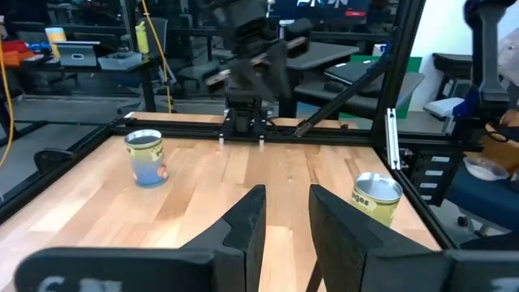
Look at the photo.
Prompt: Distance the end effector must still advance to draw even with the can at <377, 190>?
Response: ~241 millimeters

Prompt: How far left or right should I steer the arm to line up with the can at <377, 190>?
Response: Right 157 millimeters

